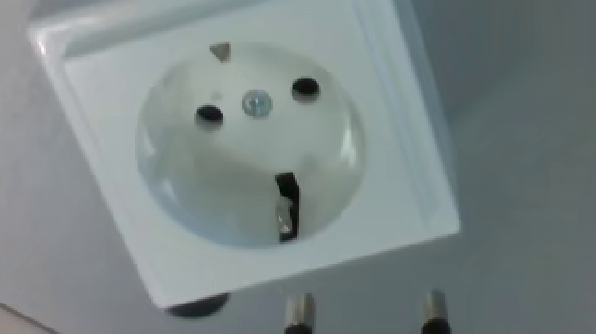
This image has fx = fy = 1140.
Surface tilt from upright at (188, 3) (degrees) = 64
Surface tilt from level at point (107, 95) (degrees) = 6
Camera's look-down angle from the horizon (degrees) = 62
